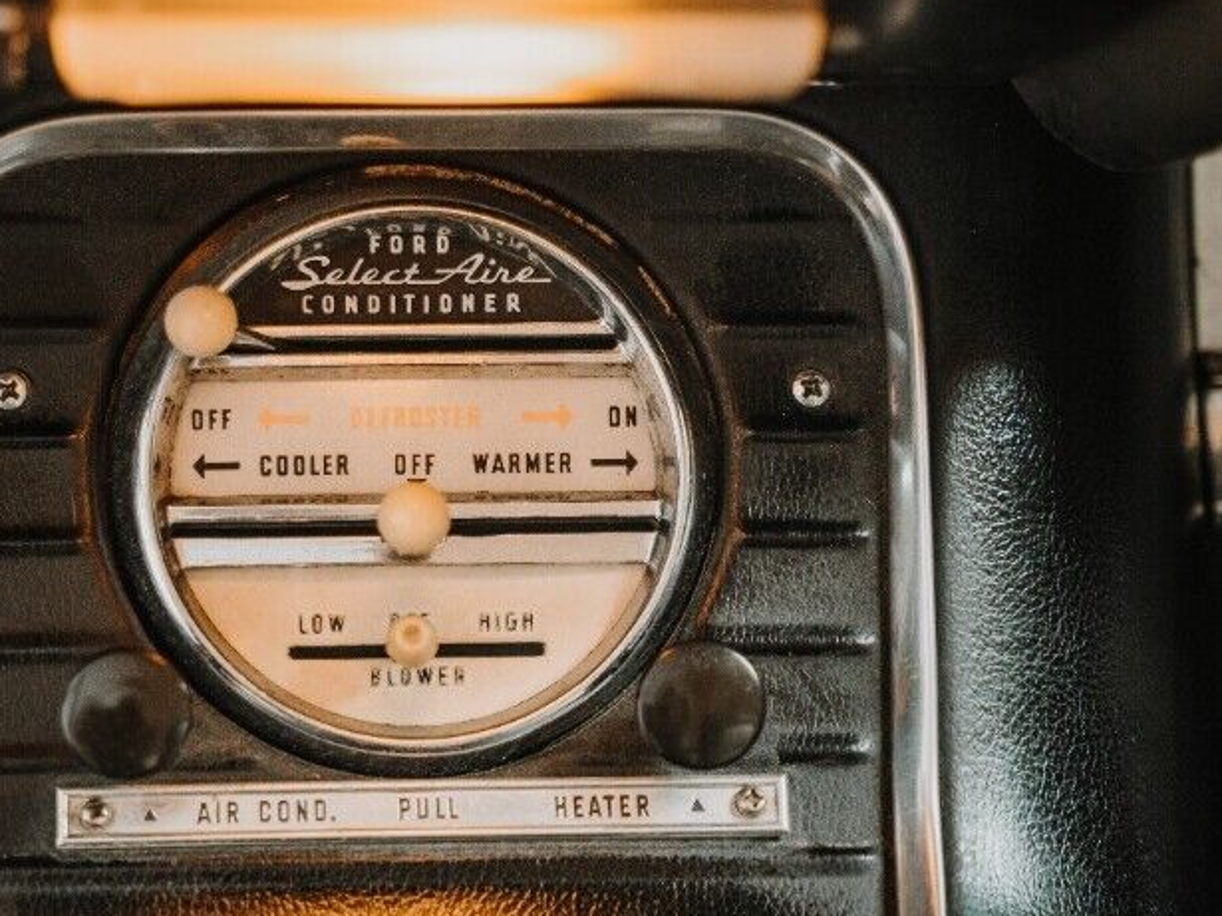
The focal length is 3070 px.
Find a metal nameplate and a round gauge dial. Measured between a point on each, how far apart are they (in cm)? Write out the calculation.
Metal nameplate: at (426, 809), depth ≈ 56.6 cm
Round gauge dial: at (414, 473), depth ≈ 56.7 cm
Gap across the image ≈ 6.2 cm
Depth gap = 56.7 - 56.6 = 0.1 cm
Distance = sqrt(gap across the image^2 + depth gap^2) = sqrt(6.2^2 + 0.1^2) = 6.2 cm
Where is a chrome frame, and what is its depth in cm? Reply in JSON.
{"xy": [414, 140], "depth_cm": 56.8}
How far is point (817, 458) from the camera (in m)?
0.572
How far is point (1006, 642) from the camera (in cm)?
56.9
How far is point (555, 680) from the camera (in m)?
0.570
